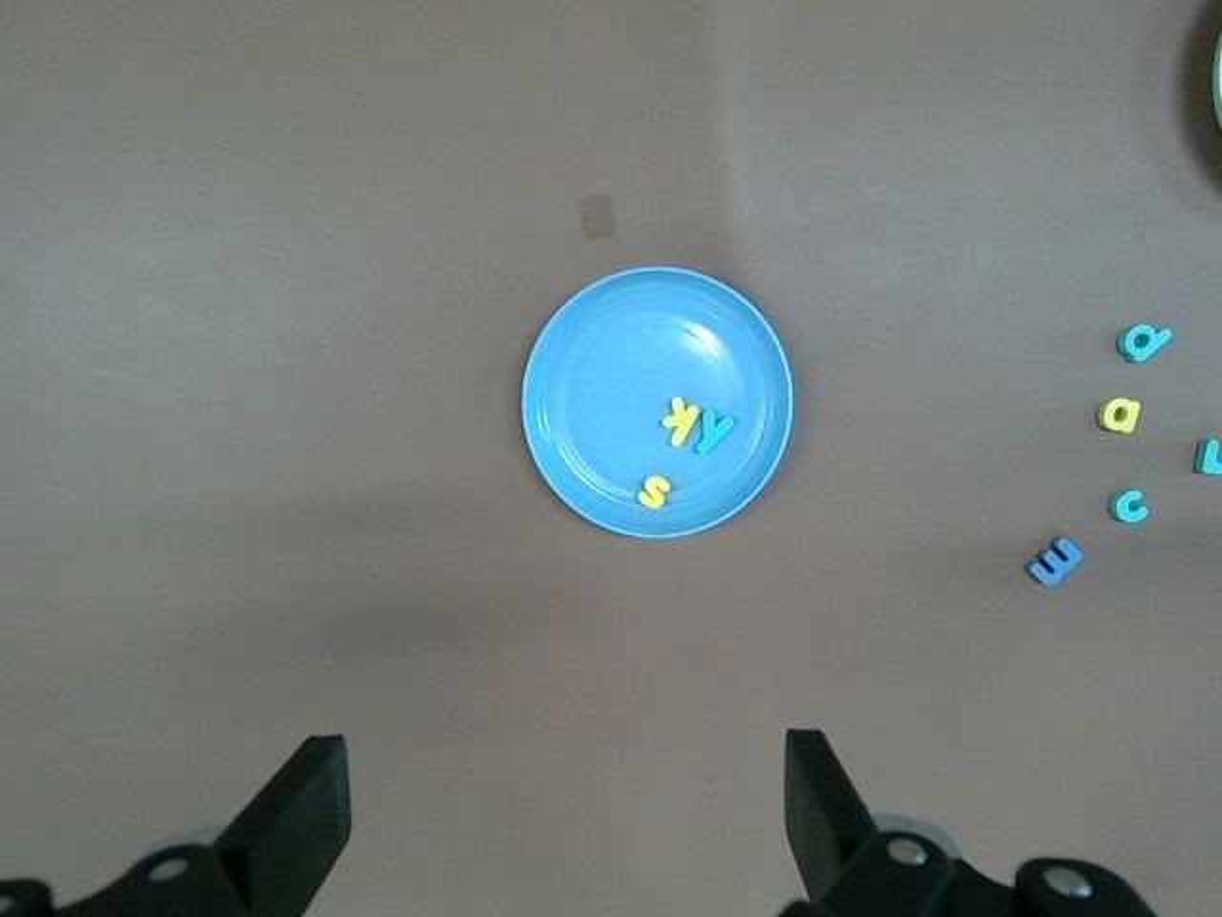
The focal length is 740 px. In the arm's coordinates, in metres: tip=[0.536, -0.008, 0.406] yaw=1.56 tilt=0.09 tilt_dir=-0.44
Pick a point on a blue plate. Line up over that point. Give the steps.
Blue plate: at (613, 383)
Spot straight below the gripper: (622, 460)
Offset right in the picture ~ -0.005 m
Offset up in the picture ~ 0.059 m
Picture right, in the arm's axes = (cos(yaw), sin(yaw)) = (cos(1.56), sin(1.56)) = (0.011, 1.000)
Picture up, in the arm's axes = (-sin(yaw), cos(yaw)) = (-1.000, 0.011)
Move = offset right * picture right + offset up * picture up = -0.005 * (0.011, 1.000) + 0.059 * (-1.000, 0.011) = (-0.059, -0.004) m
New position = tip + move = (0.536, -0.008) + (-0.059, -0.004) = (0.477, -0.012) m
Distance to move = sqrt((-0.059)**2 + (-0.004)**2) = 0.059 m
Lined up before moving (within 0.02 m)? 0.059 >= 0.02, so no
